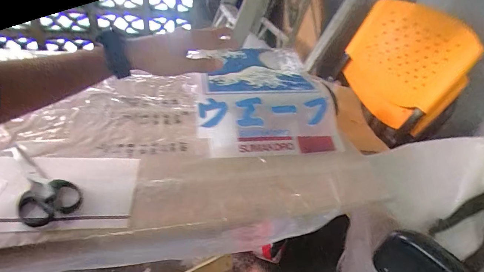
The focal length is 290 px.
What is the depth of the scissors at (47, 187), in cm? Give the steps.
Edges: (24, 152), (24, 224)
True size across the line of sight ≈ 10.3 cm
Size in the image = 224 - 152 = 72 px
Depth = focal length × true size / size in the image = 290 × 10.3 / 72 = 41.5 cm
